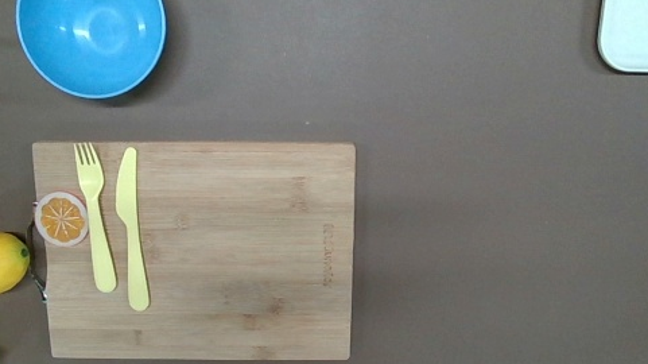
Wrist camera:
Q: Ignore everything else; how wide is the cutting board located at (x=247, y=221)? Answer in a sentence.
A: From the image, the width of the cutting board located at (x=247, y=221) is estimated at 32.3 cm.
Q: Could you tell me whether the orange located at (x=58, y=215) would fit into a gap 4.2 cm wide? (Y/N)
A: N
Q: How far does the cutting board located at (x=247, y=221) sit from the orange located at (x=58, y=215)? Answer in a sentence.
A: Between the orange located at (x=58, y=215) and the cutting board located at (x=247, y=221), the distance is 19.5 cm.
